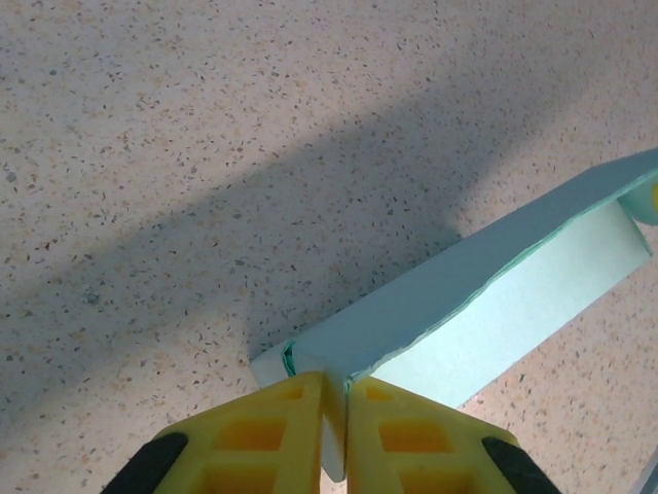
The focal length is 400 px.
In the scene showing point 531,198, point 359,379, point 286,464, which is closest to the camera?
point 286,464

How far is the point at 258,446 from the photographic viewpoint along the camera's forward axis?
0.073 metres

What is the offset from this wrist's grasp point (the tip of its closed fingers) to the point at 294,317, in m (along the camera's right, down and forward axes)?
(-0.020, 0.004, 0.123)

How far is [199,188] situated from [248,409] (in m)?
0.170

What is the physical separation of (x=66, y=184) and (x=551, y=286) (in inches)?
8.88

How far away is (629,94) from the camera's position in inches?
13.78

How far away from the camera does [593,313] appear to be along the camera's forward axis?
0.274 metres

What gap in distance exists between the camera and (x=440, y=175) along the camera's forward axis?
26.8cm

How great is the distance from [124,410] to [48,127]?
0.149m

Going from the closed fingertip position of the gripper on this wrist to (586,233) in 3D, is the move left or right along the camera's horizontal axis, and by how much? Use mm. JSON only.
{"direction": "right", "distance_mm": 95}

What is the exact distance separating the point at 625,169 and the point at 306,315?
0.513 feet

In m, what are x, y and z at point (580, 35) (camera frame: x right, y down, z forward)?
(0.223, -0.187, 0.352)

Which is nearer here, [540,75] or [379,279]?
[379,279]

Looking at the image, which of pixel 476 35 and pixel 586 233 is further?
pixel 476 35

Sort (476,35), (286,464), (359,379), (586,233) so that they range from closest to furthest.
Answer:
(286,464) → (359,379) → (586,233) → (476,35)

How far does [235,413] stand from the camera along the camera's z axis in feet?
0.233

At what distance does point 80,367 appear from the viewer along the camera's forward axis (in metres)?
0.183

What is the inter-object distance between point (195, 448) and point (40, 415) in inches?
6.38

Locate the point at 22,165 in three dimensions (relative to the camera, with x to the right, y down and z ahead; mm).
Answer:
(-153, -41, 198)

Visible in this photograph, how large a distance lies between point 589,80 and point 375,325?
0.352 meters

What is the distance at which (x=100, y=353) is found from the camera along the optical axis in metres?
0.186

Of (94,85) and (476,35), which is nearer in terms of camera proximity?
(94,85)

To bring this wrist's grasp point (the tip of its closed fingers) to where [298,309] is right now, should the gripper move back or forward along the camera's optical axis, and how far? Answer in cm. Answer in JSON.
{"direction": "forward", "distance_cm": 12.5}

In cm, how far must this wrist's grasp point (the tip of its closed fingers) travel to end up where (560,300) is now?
9.8

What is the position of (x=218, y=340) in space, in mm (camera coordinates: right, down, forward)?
(-56, 47, 203)

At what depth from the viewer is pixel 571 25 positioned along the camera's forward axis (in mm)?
352

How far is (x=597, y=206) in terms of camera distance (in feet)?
0.424
